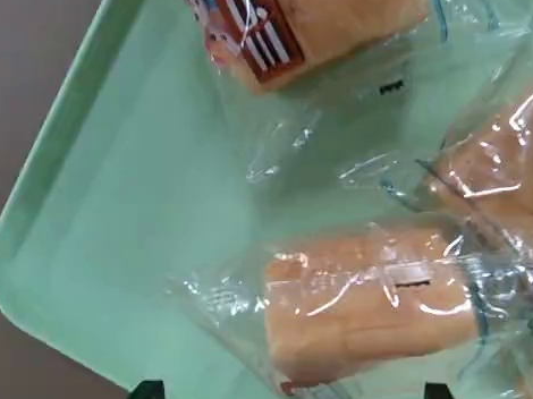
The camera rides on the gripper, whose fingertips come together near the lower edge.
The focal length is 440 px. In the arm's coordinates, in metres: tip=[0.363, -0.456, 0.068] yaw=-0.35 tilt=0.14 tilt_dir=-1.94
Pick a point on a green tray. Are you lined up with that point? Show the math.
Green tray: pixel (130, 195)
Spot straight below the gripper: (299, 375)
Gap right in the picture ~ -0.081 m
Gap up in the picture ~ 0.059 m
Picture right, in the arm's axes = (cos(yaw), sin(yaw)) = (cos(-0.35), sin(-0.35)) = (0.939, -0.343)
Picture up, in the arm's axes = (-sin(yaw), cos(yaw)) = (0.343, 0.939)
Move = gap right * picture right + gap up * picture up = -0.081 * (0.939, -0.343) + 0.059 * (0.343, 0.939) = (-0.056, 0.083) m
Goal = tip + move = (0.363, -0.456) + (-0.056, 0.083) = (0.307, -0.373) m
Distance to move = sqrt((-0.056)**2 + 0.083**2) = 0.100 m
Lined up (within 0.02 m)? 0.100 >= 0.02, so no
